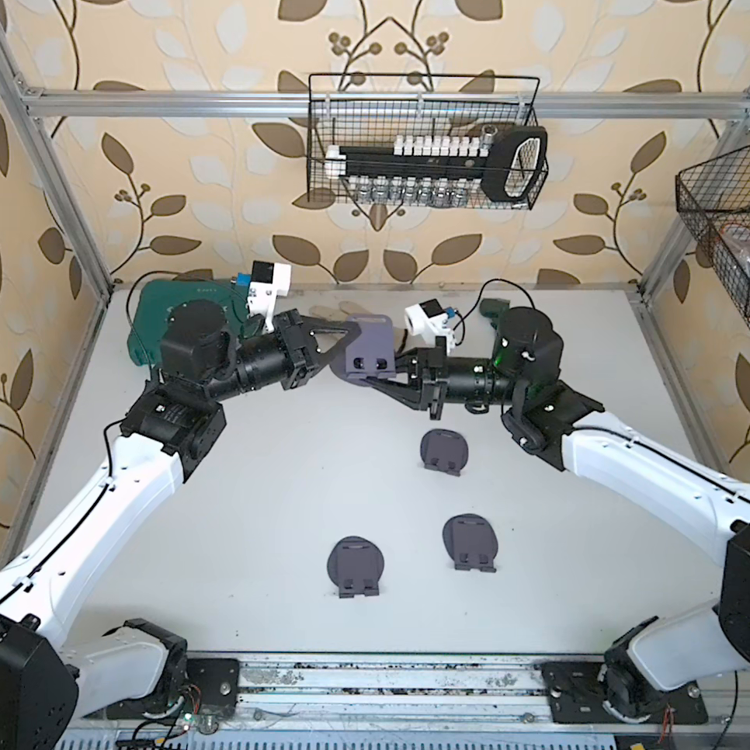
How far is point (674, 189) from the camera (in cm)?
88.2
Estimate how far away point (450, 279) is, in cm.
124.6
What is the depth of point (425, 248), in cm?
118.8
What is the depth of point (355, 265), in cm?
123.3
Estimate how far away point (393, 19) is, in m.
0.85
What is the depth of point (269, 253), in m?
1.19
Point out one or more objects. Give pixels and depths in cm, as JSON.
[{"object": "grey phone stand", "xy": [469, 539], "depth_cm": 88.0}, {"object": "socket set in basket", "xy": [505, 163], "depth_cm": 84.0}, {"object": "aluminium front rail", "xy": [269, 696], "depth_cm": 77.1}, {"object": "grey phone stand", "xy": [355, 565], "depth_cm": 85.5}]
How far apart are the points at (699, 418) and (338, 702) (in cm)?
82.2
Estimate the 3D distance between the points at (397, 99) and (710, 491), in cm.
70.8
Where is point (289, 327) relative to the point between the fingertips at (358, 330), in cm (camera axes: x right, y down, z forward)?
-7.6, -0.2, -6.9
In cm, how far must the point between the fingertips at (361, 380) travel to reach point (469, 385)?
13.0
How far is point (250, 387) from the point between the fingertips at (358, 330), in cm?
14.7
